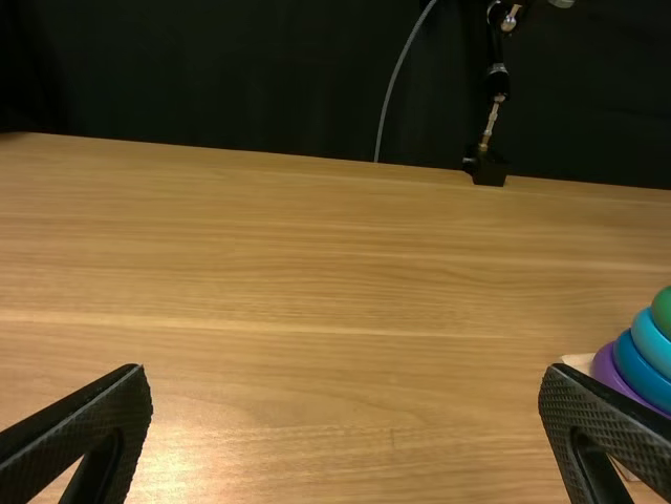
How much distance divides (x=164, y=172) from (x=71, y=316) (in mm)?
260

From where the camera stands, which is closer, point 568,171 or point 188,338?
point 188,338

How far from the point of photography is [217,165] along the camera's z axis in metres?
0.545

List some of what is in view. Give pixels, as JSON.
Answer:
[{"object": "rings", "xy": [645, 362]}]

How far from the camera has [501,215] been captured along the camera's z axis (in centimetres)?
51.6

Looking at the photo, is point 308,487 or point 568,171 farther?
point 568,171

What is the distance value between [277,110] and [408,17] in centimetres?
23.3

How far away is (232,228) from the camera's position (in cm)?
42.2

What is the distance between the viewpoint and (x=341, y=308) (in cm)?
34.0

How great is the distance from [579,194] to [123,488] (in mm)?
676

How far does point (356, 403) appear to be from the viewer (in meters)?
0.264

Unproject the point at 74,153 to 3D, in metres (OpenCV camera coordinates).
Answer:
(-0.344, -0.125, 0.530)

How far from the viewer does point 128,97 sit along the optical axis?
2.018 feet

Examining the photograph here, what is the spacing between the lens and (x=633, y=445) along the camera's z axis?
0.197 feet

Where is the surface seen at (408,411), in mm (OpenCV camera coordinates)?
(45, 104, 264)

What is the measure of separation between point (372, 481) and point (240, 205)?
1.071 feet

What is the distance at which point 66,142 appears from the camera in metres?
0.555

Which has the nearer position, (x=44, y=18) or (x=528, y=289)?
(x=528, y=289)
